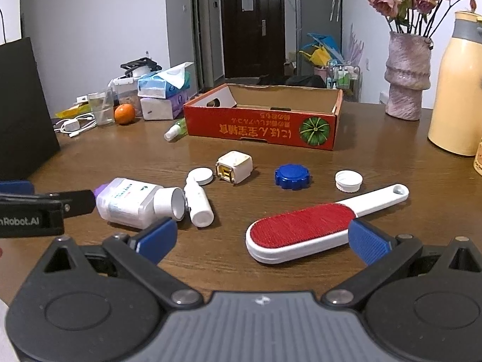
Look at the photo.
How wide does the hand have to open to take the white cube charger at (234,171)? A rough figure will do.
2 in
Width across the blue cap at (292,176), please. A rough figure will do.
2 in
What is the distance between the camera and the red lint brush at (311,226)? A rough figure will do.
11 in
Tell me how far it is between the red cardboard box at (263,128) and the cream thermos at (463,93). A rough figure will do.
17 in
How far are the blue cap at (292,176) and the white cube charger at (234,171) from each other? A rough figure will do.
3 in
